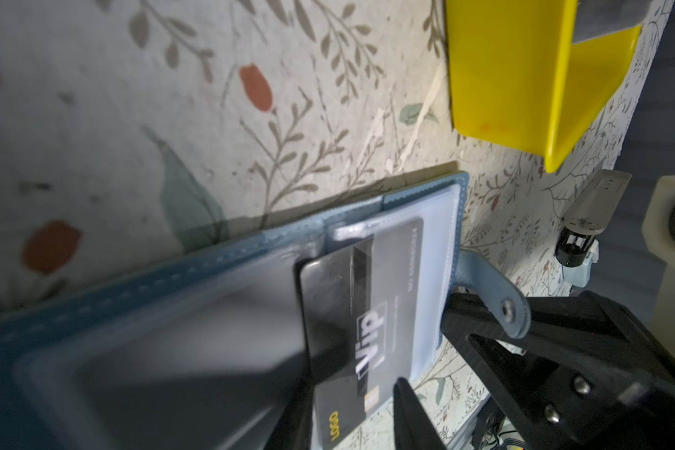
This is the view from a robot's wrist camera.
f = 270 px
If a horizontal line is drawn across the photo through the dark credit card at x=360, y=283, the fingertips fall below it.
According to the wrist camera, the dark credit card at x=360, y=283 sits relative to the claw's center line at 3.3 centimetres up.
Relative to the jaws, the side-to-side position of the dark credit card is 0.4 centimetres right.
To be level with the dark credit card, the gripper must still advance 1.6 centimetres.
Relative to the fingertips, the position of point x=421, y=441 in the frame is lower.
